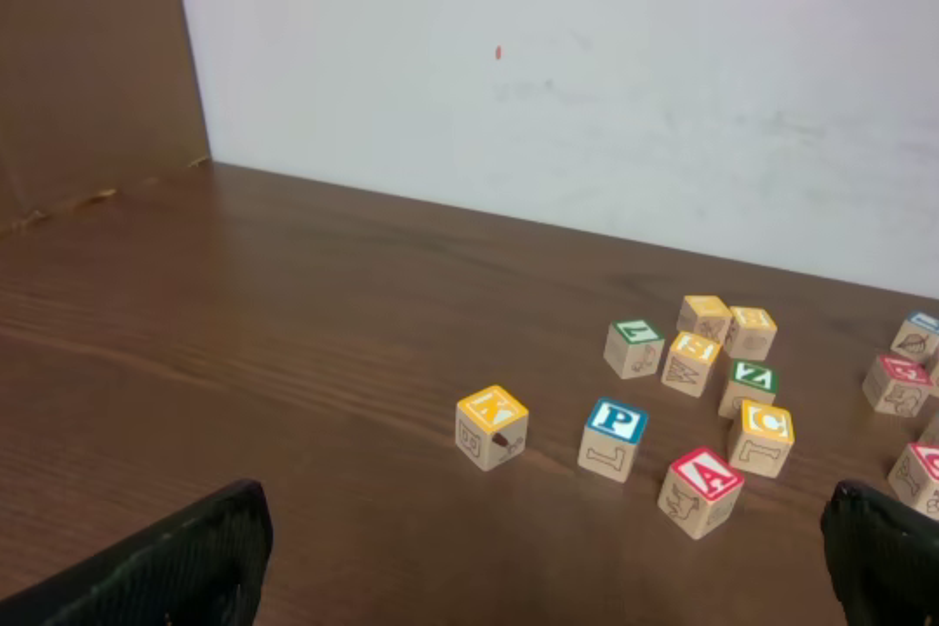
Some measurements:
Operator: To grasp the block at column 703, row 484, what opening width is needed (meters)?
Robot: My estimate is 0.041 meters.
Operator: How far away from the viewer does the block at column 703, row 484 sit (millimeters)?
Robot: Roughly 288 millimeters.
